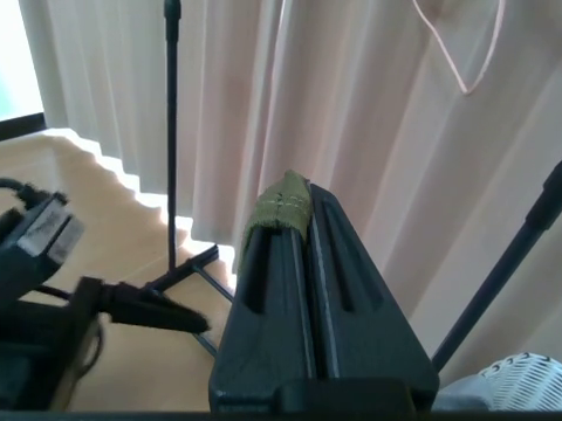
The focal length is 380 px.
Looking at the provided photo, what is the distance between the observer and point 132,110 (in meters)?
1.116

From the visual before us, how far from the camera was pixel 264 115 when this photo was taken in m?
0.839

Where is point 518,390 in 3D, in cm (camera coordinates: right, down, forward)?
(40.9, 31.1, 66.4)

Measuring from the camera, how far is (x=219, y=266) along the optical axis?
1.193 meters

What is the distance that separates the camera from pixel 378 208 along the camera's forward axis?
0.810 metres

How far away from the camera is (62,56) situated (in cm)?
120.1

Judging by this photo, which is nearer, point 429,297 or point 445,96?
point 445,96

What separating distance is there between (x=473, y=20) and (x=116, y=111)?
98.6 cm

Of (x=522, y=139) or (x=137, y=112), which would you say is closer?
(x=522, y=139)

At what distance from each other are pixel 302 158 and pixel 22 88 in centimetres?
143.6

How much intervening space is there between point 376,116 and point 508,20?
0.762ft

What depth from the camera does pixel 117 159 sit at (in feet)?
4.551

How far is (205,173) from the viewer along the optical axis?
100.6 centimetres

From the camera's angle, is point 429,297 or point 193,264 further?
point 193,264

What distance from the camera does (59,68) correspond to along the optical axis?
1.248 m

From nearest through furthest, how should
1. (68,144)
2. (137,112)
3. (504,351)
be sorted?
(504,351), (137,112), (68,144)

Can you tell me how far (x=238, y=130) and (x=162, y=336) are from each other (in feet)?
1.860

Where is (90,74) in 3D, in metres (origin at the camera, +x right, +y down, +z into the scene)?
(-0.605, -0.434, 1.191)

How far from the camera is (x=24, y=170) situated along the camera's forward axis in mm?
1461

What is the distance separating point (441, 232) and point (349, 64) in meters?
0.361

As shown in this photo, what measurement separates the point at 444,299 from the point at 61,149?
1550 millimetres

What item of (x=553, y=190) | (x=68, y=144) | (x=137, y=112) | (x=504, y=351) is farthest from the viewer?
(x=68, y=144)

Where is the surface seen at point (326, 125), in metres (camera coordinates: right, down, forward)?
(0.091, -0.172, 0.781)
